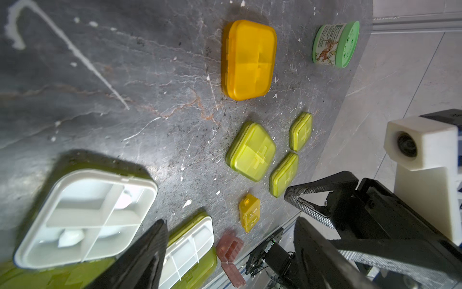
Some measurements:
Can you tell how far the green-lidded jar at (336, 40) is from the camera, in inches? 10.4 inches from the camera.
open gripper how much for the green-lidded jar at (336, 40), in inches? Approximately 3.0 inches.
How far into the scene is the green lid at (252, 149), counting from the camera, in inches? I'd say 8.8 inches.
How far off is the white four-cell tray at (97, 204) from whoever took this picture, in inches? 4.5 inches.
